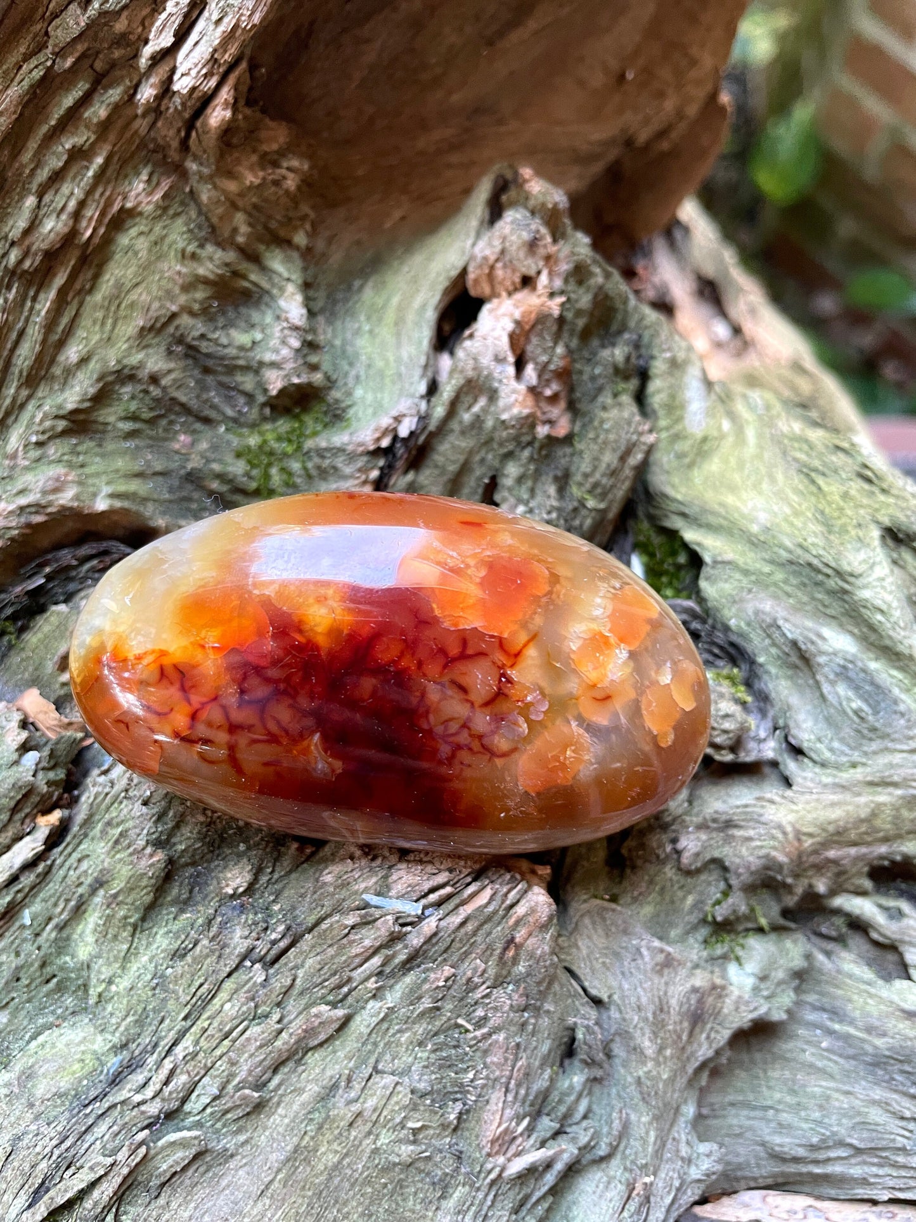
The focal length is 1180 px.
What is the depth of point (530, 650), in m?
0.132
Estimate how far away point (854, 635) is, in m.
0.153
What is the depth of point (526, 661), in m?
0.132
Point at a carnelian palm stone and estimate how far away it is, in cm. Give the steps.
Position in the image: (393, 673)
Endpoints: (76, 639), (706, 708)
Span in pixels = sqrt((706 - 76)^2 + (708 - 639)^2) = 634 px
Real span ≈ 7.1 cm
Distance from the camera = focal length * real span / span in pixels = 1180 * 7.1 / 634 = 13.2 cm
